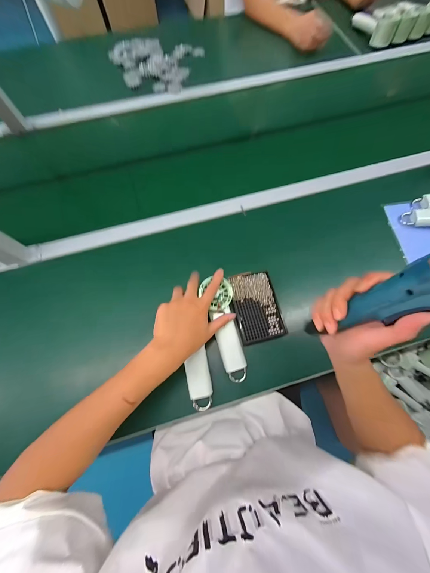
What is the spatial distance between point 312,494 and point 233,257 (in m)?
0.439

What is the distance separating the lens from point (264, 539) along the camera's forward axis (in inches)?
8.88

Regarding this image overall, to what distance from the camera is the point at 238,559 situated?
0.210 meters

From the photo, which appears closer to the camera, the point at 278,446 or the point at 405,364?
the point at 278,446

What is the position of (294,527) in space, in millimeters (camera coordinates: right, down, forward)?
(83, 252, 230)

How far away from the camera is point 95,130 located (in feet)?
2.426

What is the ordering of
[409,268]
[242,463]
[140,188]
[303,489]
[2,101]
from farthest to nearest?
[140,188], [2,101], [242,463], [303,489], [409,268]

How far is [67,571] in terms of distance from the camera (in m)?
0.202

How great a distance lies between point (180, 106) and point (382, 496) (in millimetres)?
1145

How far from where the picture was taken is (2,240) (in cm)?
46.3

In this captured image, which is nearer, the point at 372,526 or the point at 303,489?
the point at 372,526

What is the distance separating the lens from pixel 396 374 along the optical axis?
2.587 ft

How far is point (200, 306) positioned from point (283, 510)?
27.2 cm

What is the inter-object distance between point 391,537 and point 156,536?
0.798 feet

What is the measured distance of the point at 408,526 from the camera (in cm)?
20.1

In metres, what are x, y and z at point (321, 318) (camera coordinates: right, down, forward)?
(0.134, 0.041, 0.278)

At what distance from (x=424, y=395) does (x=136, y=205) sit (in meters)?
1.372

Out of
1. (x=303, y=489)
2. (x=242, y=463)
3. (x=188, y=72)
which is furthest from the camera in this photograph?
(x=188, y=72)

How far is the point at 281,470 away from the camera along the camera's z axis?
0.330 m

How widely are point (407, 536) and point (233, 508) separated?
6.86 inches

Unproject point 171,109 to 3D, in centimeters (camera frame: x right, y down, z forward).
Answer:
(-16.8, -68.2, 84.9)

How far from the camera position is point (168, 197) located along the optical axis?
1068 mm
